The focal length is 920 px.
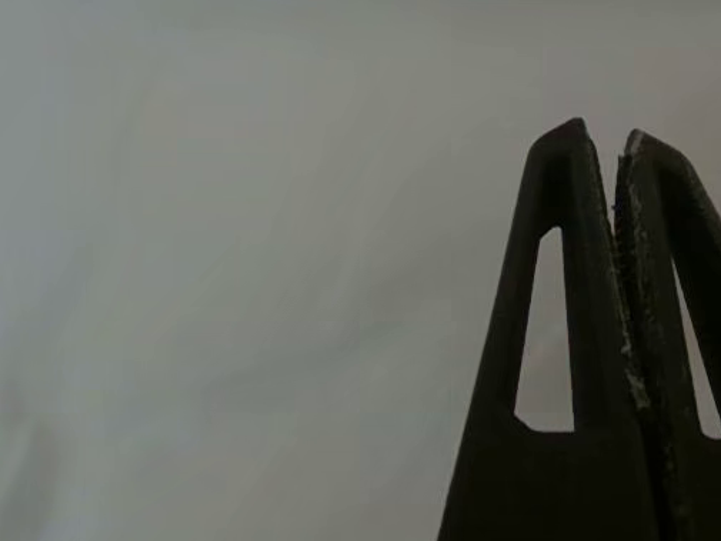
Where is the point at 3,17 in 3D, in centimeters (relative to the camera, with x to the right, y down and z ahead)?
(-7.3, -5.3, 20.8)

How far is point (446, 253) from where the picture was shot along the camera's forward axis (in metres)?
0.17

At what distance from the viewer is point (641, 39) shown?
0.523 ft

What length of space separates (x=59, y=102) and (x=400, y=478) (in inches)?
4.09

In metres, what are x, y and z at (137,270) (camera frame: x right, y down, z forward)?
(-0.041, 0.000, 0.188)

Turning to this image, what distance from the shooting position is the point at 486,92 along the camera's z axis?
16.9 cm

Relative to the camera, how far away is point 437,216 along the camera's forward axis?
0.554 feet

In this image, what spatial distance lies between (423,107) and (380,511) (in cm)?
7.2

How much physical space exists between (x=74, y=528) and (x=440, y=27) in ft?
0.37

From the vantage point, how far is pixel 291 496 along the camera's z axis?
6.64 inches

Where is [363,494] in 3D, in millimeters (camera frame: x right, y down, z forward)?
(1, 38, 164)

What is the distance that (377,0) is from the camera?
179 mm

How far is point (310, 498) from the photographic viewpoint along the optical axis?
0.17m

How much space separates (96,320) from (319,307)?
4.4cm

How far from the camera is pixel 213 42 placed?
191 millimetres

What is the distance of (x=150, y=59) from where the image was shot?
19.5cm

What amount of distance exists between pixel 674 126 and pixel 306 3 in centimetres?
7.7

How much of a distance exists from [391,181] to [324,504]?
2.28 inches
